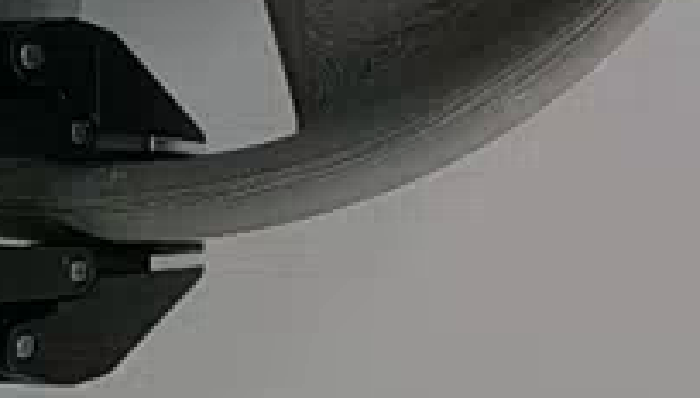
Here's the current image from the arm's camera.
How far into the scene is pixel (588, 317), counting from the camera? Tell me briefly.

Pixel (588, 317) sits about 10.5in away.

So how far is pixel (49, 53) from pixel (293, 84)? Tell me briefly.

Roughly 1.8in in a straight line.

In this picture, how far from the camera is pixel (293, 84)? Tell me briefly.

About 6.1in from the camera.

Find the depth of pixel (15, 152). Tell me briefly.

4.7in.

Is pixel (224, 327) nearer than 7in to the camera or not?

No.

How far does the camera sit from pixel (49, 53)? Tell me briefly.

It's about 5.1in away.

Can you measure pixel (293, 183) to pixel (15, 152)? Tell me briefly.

Around 1.6in, point to point.

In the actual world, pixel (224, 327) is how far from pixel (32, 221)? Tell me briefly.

Straight line: 6.2in.

